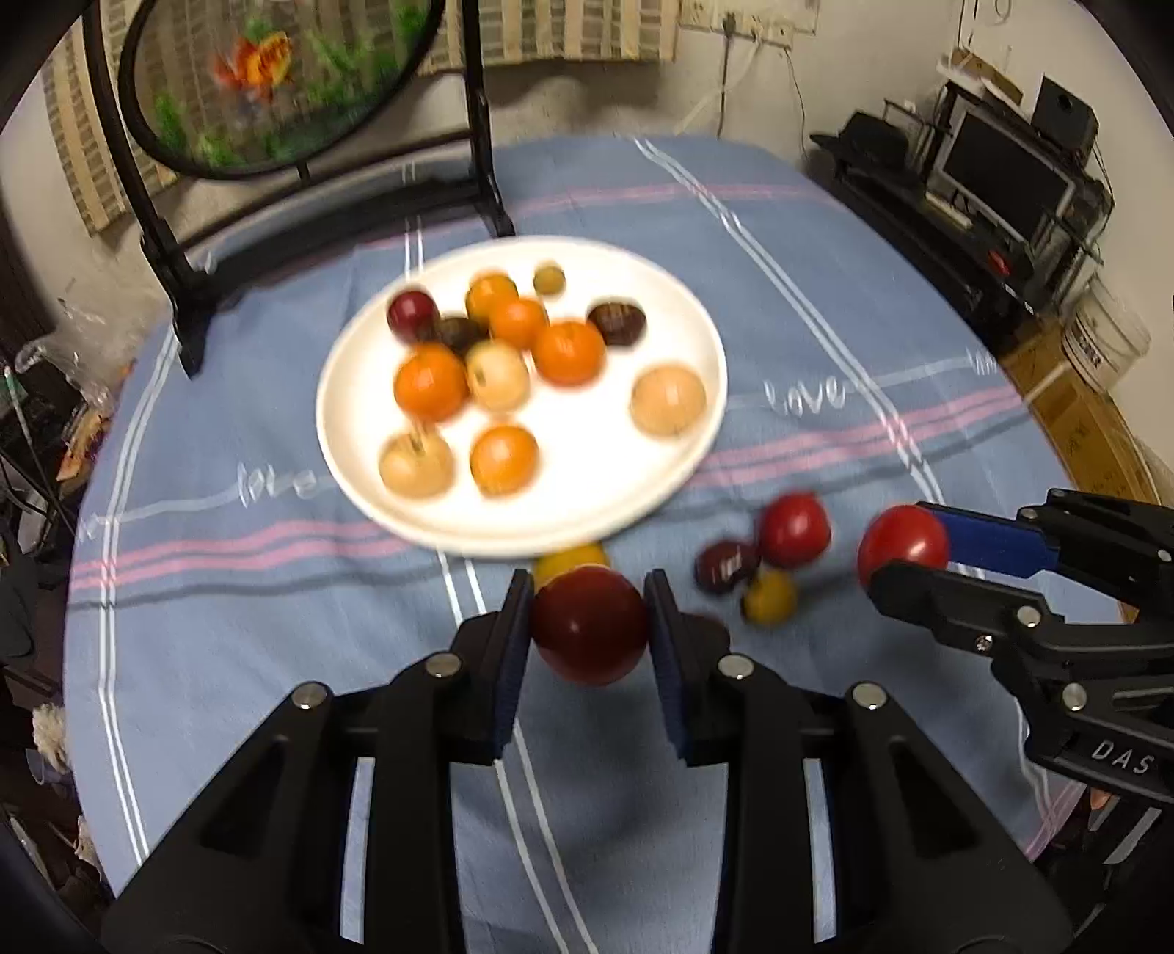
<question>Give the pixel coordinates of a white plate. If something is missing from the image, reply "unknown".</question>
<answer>(353, 434)</answer>
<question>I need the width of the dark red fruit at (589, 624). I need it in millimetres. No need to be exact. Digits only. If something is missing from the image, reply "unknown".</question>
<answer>30</answer>
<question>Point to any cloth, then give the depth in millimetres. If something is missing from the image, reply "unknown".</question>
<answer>(257, 624), 195 mm</answer>
